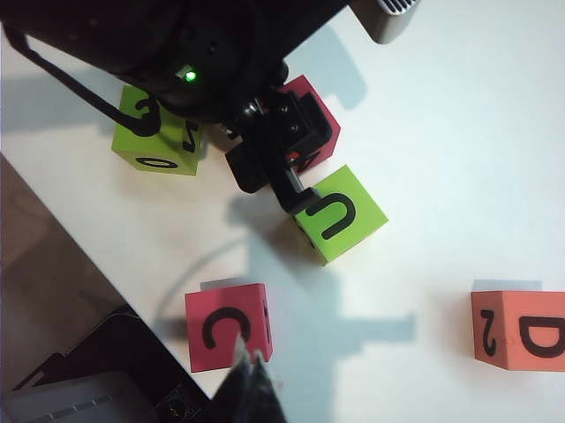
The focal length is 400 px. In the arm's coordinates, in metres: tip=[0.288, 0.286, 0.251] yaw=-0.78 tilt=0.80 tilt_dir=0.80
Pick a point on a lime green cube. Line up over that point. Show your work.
Lime green cube: pixel (346, 215)
Spot straight below the gripper: (282, 329)
Offset right in the image ~ 0.045 m
Offset up in the image ~ 0.078 m
Image right, in the arm's axes = (cos(yaw), sin(yaw)) = (cos(-0.78), sin(-0.78)) = (0.711, -0.703)
Image up, in the arm's axes = (-sin(yaw), cos(yaw)) = (0.703, 0.711)
Move = offset right * image right + offset up * image up = 0.045 * (0.711, -0.703) + 0.078 * (0.703, 0.711) = (0.087, 0.024) m
Target = tip + move = (0.288, 0.286) + (0.087, 0.024) = (0.375, 0.310) m
Distance to move = sqrt(0.087**2 + 0.024**2) = 0.090 m
Lined up before moving (within 0.02 m)? 0.090 >= 0.02, so no
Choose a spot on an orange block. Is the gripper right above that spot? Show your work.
Orange block: pixel (518, 325)
Spot straight below the gripper: (282, 329)
Offset right in the image ~ 0.155 m
Offset up in the image ~ 0.007 m
Image right, in the arm's axes = (cos(yaw), sin(yaw)) = (cos(-0.78), sin(-0.78)) = (0.711, -0.703)
Image up, in the arm's axes = (-sin(yaw), cos(yaw)) = (0.703, 0.711)
Move = offset right * image right + offset up * image up = 0.155 * (0.711, -0.703) + 0.007 * (0.703, 0.711) = (0.115, -0.104) m
Target = tip + move = (0.288, 0.286) + (0.115, -0.104) = (0.403, 0.182) m
Distance to move = sqrt(0.115**2 + (-0.104)**2) = 0.155 m
Lined up (within 0.02 m)? 0.155 >= 0.02, so no
